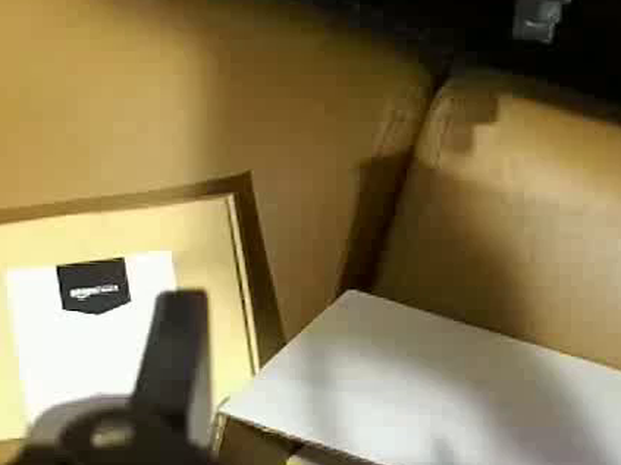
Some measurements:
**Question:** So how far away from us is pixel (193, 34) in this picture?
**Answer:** Approximately 82.1 centimetres

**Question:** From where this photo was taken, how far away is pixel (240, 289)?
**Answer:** Approximately 78.7 centimetres

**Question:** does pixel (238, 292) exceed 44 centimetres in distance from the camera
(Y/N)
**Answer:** Y

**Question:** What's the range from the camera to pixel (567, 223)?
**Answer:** Approximately 78.5 centimetres

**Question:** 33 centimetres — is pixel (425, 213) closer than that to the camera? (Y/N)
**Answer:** N

